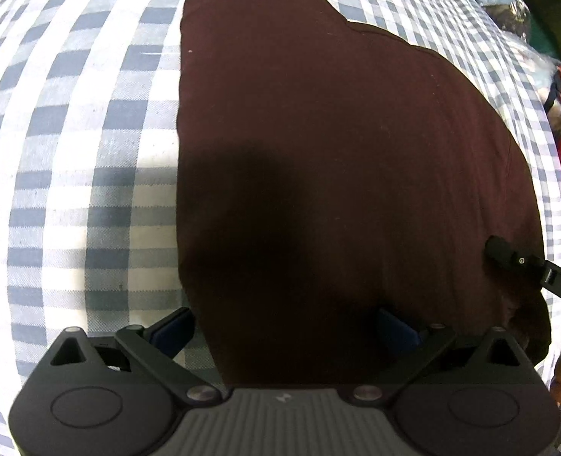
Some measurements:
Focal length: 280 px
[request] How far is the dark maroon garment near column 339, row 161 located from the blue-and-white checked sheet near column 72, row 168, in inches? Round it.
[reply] 7 in
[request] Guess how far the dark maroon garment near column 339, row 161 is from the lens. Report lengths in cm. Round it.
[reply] 17 cm
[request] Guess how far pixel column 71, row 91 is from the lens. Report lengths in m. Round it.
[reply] 0.14 m
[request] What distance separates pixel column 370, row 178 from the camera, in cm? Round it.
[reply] 18 cm
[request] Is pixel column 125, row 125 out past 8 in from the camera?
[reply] no
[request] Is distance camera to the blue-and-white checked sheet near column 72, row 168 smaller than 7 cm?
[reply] no
